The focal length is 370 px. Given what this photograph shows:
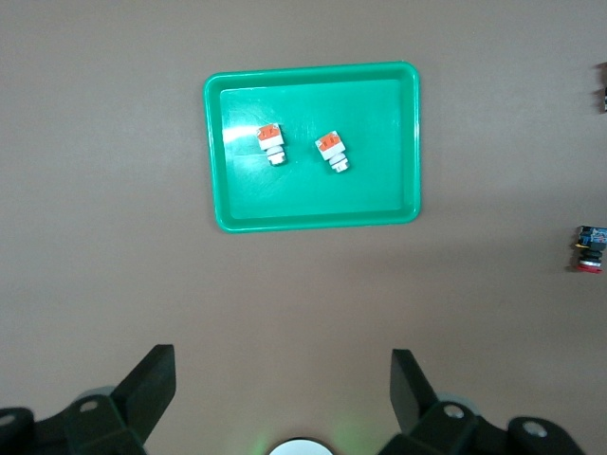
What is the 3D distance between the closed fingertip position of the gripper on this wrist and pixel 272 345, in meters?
0.53

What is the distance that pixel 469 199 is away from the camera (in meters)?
0.63

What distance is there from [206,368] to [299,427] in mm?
212

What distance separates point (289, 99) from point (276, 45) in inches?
3.28

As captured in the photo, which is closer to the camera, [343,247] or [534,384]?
[343,247]

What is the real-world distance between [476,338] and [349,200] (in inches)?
13.76

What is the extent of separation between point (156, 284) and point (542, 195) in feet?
2.25

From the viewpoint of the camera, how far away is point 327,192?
0.62 metres

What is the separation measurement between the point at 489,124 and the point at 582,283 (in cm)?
33.7

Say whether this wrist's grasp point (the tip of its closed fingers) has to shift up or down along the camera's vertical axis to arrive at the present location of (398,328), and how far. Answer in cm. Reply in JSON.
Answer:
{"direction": "down", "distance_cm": 11.4}

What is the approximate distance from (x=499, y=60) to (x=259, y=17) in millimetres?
388

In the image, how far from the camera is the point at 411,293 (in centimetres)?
65.5

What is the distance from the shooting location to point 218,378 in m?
0.68

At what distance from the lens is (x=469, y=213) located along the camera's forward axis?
0.63 metres

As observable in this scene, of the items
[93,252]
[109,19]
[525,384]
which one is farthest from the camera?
[525,384]

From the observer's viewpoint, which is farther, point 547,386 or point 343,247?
point 547,386

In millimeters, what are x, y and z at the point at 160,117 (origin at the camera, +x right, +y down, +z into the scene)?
(-237, -187, 596)

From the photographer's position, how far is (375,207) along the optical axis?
628mm

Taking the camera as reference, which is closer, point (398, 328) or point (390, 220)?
point (390, 220)

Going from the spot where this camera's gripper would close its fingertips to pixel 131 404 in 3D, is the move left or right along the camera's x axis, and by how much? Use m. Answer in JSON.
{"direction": "left", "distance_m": 0.045}

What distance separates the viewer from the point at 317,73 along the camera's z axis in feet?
1.87

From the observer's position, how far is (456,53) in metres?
0.58

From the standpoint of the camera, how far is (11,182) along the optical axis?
0.61 m

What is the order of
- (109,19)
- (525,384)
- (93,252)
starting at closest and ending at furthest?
(109,19), (93,252), (525,384)

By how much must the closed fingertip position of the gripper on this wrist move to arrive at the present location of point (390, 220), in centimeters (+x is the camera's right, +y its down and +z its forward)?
(14.9, -8.1, 44.6)

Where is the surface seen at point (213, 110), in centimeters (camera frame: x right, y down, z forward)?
(-14.7, -19.2, 58.1)

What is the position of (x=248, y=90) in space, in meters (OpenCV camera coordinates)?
(-0.093, -0.227, 0.590)
